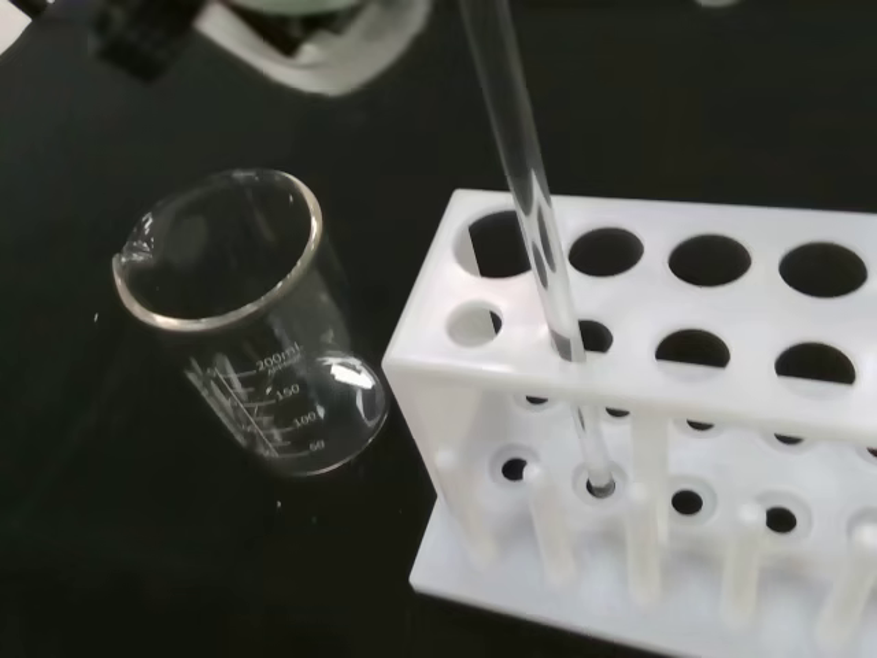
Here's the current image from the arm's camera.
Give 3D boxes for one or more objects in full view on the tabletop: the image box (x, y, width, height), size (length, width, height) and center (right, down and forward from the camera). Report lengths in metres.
- clear glass beaker: [112, 170, 276, 306]; [0.068, 0.064, 0.097]; [-0.058, 0.003, 0.296] m

